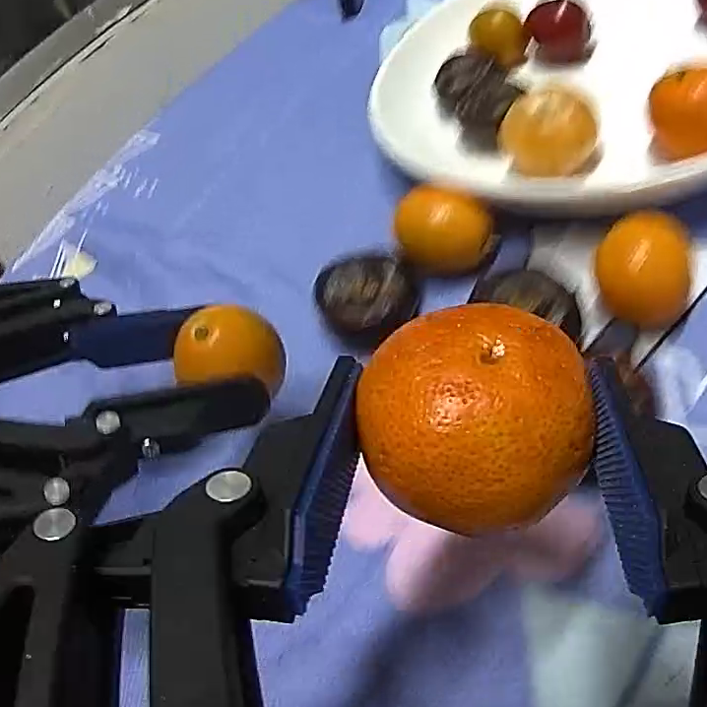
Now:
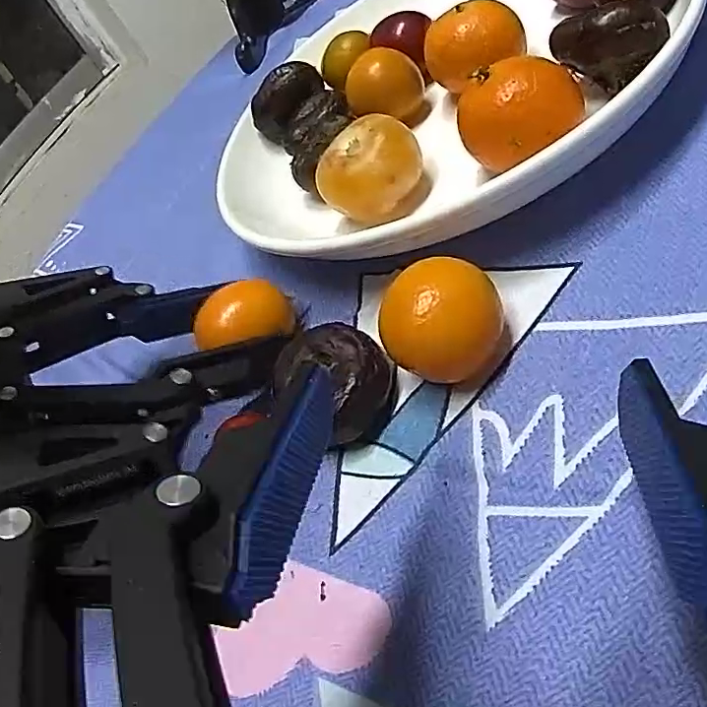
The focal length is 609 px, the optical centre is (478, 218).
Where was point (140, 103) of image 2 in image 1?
[184, 30]
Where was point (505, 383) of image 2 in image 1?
[687, 329]
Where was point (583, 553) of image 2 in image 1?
out of view
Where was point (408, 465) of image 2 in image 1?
hidden
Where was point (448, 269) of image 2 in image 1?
[659, 227]
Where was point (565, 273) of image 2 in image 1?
out of view
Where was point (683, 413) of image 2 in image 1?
out of view
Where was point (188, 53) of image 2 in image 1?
out of view
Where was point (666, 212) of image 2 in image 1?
out of view
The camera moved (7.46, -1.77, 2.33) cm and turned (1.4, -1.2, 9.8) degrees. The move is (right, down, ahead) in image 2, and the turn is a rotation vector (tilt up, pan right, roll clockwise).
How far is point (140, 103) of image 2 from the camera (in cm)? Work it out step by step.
Match in image 1: (184, 30)
Lens distortion: too large to triangulate
Depth ~ 129.7 cm
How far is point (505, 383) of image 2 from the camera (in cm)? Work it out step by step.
Match in image 1: (687, 329)
Lens distortion: too large to triangulate
Depth ~ 17.3 cm
